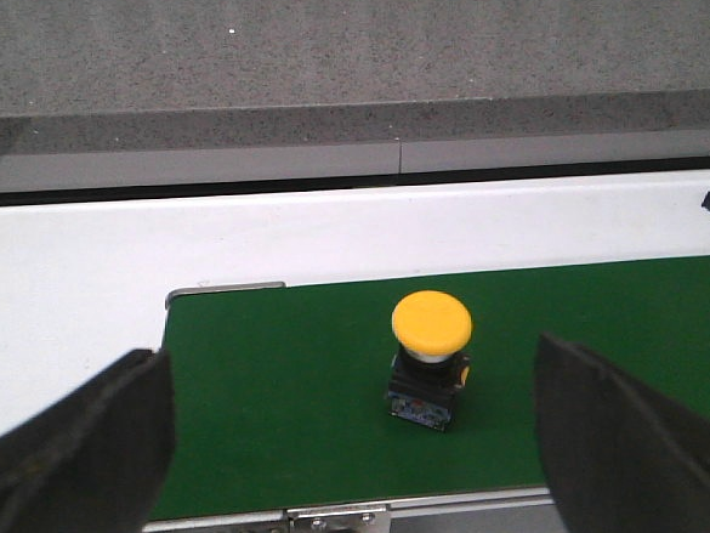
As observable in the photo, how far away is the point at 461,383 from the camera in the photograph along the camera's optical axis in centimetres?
31.2

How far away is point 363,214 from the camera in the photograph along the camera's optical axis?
556 mm

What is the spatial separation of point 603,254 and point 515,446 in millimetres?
256

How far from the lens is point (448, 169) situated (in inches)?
23.16

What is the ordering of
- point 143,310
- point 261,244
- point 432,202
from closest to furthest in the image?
point 143,310 < point 261,244 < point 432,202

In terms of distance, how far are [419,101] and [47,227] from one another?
355 millimetres

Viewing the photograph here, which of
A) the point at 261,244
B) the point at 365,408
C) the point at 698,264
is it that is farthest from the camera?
the point at 261,244

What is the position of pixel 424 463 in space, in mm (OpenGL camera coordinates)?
(36, -102, -314)

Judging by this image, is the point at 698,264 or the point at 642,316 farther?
the point at 698,264

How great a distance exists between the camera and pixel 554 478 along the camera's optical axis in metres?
0.10

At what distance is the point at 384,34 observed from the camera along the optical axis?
0.61 metres

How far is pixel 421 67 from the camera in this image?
1.825ft

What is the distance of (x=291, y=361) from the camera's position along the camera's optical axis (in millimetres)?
360

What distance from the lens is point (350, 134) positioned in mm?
538

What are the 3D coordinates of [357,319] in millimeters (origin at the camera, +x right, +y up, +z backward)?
(2, -34, -381)

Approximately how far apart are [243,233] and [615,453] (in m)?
0.48

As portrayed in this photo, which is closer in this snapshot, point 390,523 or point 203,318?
point 390,523

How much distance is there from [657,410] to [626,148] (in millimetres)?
567

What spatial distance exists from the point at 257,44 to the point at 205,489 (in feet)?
1.45

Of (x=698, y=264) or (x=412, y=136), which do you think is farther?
(x=412, y=136)

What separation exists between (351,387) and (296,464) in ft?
0.18

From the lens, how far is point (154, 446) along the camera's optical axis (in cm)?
9.9

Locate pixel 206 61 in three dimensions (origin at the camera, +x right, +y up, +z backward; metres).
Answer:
(-0.143, 0.198, -0.568)
